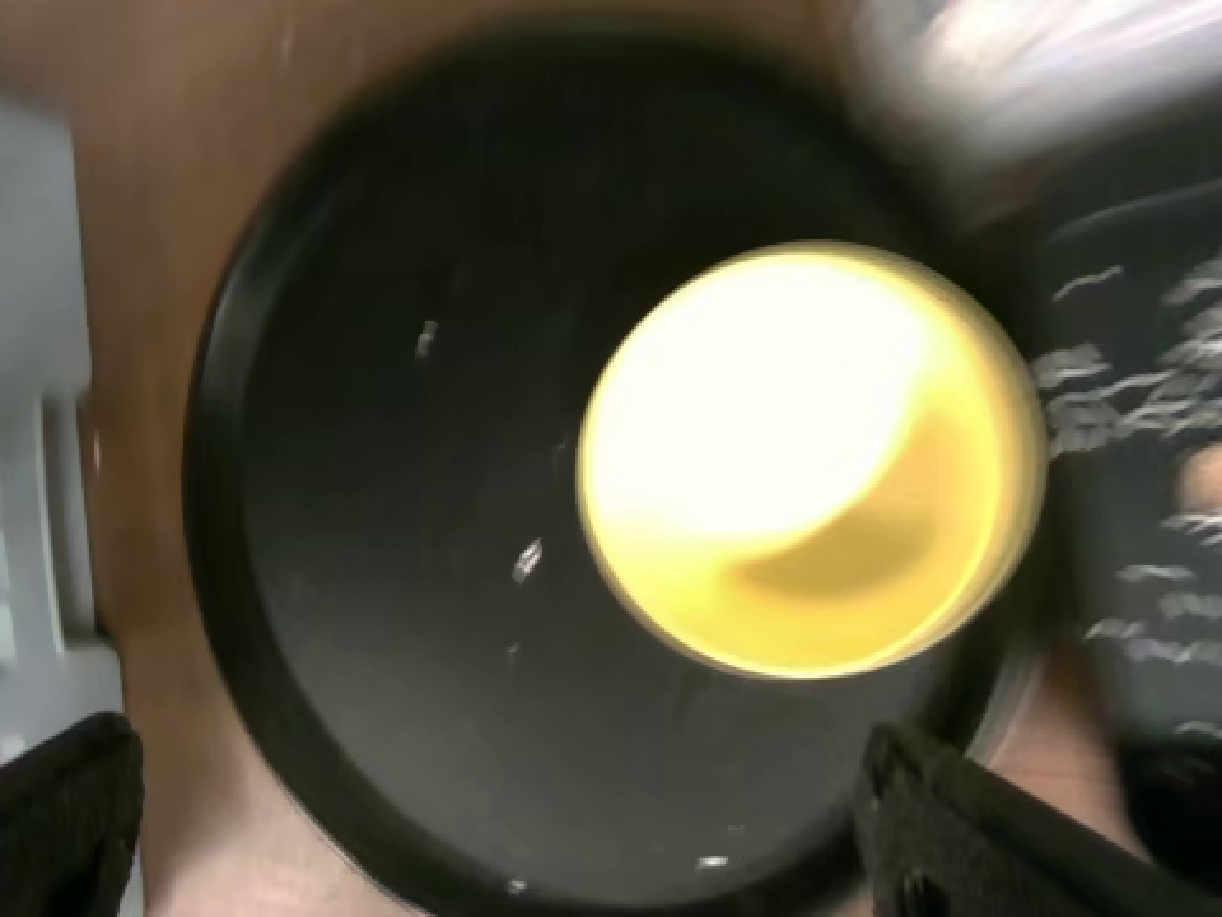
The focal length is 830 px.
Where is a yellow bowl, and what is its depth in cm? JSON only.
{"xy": [810, 469], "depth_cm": 27.1}
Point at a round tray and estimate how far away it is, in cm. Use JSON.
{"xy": [543, 773], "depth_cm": 33.2}
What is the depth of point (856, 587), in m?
0.253
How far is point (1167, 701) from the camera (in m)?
0.229
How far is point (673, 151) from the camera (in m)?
0.298
